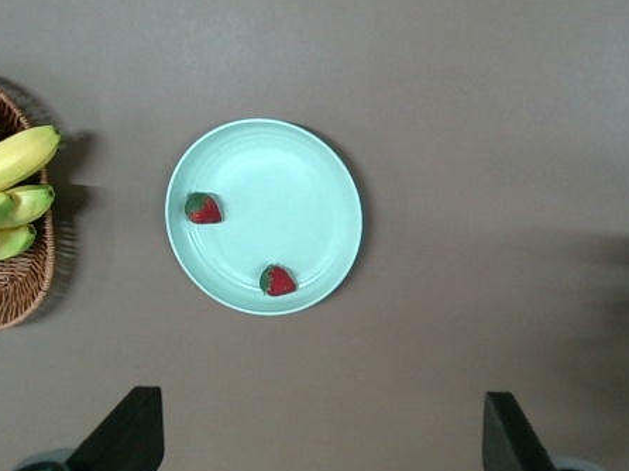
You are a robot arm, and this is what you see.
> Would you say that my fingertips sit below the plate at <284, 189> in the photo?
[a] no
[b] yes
b
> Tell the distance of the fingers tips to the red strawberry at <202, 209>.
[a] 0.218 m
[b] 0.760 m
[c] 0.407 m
c
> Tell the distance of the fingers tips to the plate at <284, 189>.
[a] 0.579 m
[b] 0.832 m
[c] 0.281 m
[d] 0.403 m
d
